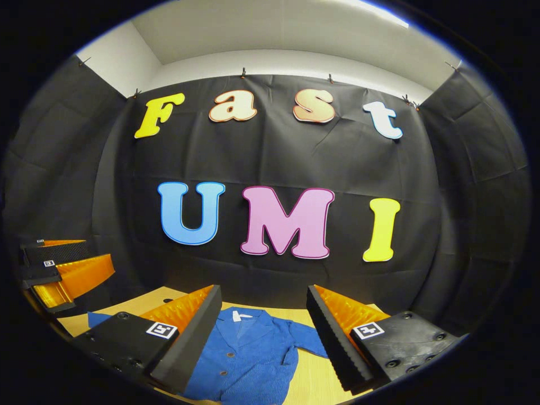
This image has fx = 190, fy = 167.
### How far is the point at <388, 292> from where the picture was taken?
The camera is separated from the point at <388, 292> by 25.6 inches.

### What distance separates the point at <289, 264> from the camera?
The z-distance from the camera to the point at <289, 264> is 27.7 inches.

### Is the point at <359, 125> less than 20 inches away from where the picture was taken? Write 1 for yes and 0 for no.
0

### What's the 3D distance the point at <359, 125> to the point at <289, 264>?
From the point at <359, 125> to the point at <289, 264> it is 31.4 inches.

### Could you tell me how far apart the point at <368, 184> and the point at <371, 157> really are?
The straight-line distance between the point at <368, 184> and the point at <371, 157> is 5.7 inches.

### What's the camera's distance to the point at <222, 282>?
Relative to the camera, the point at <222, 282> sits at a depth of 28.8 inches.

